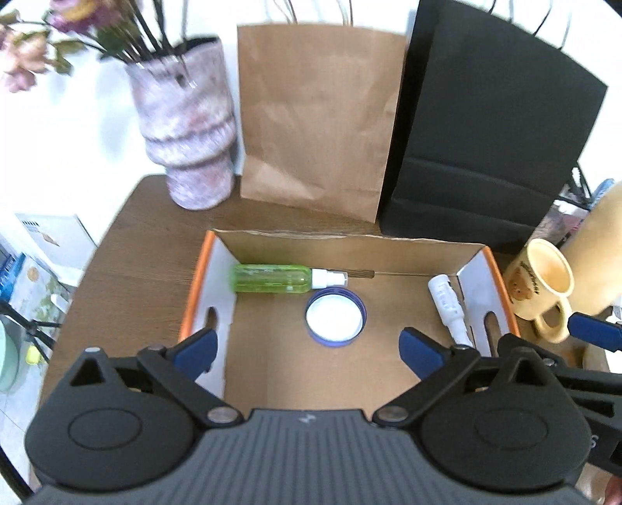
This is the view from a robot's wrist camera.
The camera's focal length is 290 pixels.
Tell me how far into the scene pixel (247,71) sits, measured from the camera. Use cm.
30.9 centimetres
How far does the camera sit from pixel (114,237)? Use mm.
382 millimetres
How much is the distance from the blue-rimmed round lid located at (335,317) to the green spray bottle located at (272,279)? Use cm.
8.2 centimetres
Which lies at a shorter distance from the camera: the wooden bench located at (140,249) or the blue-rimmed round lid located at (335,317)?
the blue-rimmed round lid
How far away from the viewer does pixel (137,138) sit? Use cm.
43.9 centimetres
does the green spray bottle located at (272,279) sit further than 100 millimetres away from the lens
yes
